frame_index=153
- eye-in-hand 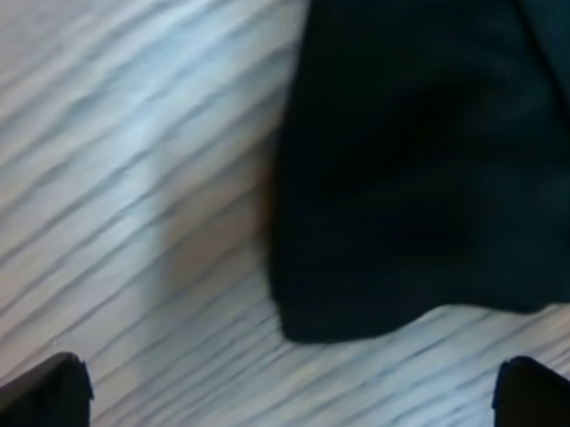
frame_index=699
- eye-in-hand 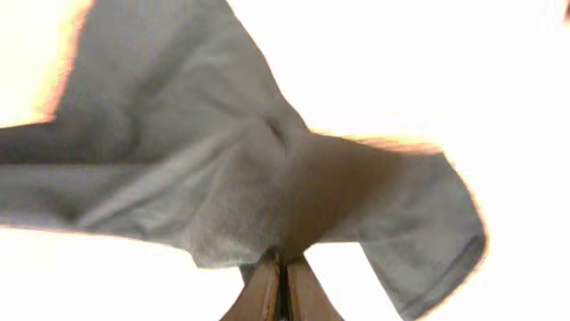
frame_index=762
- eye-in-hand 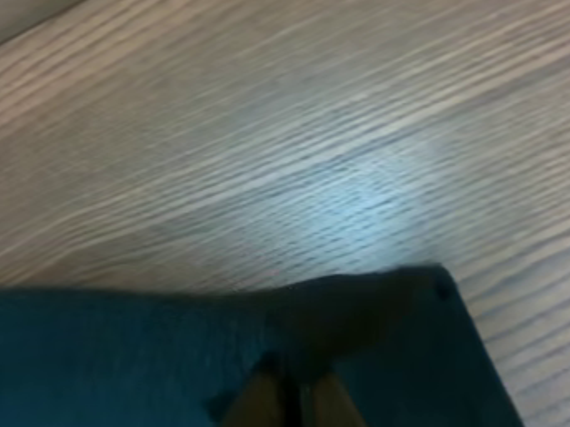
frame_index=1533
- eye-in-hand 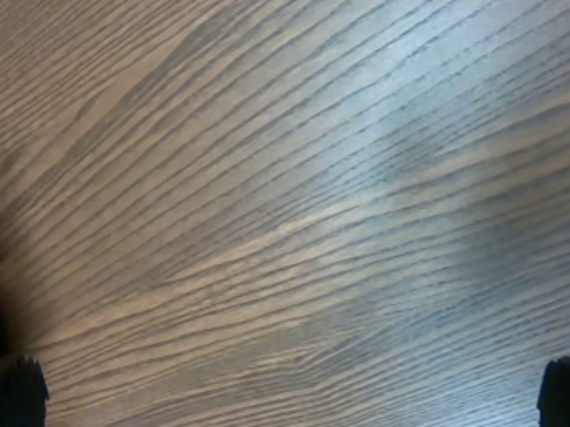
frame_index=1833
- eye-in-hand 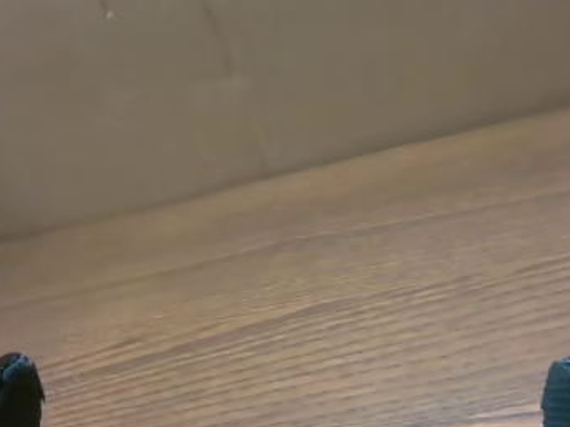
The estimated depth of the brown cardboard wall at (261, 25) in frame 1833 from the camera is 56 centimeters.
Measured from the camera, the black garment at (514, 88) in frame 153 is 15 centimeters away.
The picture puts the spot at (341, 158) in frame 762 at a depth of 31 centimeters.
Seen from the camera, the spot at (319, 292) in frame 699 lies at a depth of 6 centimeters.
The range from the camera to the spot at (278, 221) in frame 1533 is 30 centimeters.
